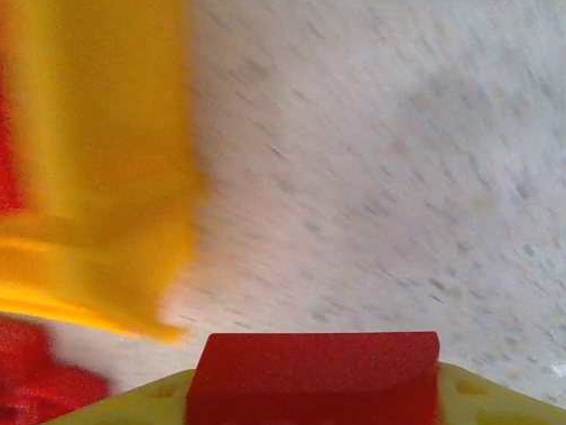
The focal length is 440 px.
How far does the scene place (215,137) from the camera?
6.80 inches

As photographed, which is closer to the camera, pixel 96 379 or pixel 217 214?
pixel 217 214

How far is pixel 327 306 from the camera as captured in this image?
0.173 metres

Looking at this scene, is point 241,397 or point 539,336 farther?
point 539,336

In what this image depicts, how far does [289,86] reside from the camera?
159 mm

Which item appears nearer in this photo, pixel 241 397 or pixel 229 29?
pixel 241 397

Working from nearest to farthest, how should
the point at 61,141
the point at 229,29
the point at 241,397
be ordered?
the point at 241,397, the point at 61,141, the point at 229,29

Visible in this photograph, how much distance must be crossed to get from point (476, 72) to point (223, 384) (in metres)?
0.122

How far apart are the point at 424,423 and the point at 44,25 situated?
0.115m

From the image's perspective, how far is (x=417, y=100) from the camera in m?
0.147

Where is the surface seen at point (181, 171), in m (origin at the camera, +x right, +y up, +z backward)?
(-0.037, 0.015, -0.162)

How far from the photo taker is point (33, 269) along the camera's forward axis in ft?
0.554

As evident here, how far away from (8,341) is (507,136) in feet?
0.750

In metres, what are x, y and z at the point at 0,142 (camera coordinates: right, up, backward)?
(-0.101, 0.025, -0.163)

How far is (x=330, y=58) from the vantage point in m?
0.153

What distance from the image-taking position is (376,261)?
0.534ft

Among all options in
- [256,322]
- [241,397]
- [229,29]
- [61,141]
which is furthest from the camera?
[256,322]

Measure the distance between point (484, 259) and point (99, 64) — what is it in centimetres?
13.5

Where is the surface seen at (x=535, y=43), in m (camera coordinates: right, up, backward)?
(0.078, 0.052, -0.132)

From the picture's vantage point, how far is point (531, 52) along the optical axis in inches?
5.22

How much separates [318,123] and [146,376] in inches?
5.72

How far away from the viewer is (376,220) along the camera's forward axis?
160 mm

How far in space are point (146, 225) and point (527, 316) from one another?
134 millimetres
